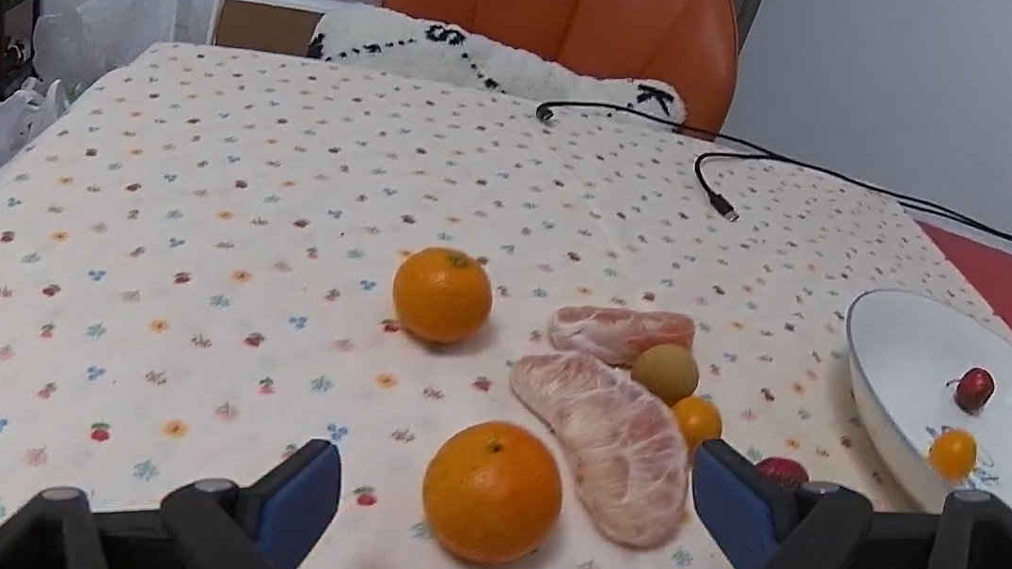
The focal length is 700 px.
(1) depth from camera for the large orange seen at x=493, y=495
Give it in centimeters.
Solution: Roughly 18.7 cm from the viewpoint.
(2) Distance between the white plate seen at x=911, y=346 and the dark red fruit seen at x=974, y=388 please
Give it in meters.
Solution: roughly 0.047 m
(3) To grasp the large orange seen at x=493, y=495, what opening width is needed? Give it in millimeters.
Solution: It's about 40 mm across.
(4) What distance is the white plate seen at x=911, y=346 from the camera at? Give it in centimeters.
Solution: It's about 36.1 cm away.
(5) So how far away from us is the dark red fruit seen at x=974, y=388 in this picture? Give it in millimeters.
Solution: Approximately 332 mm.
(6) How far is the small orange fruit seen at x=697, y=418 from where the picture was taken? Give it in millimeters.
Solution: Maybe 256 mm.
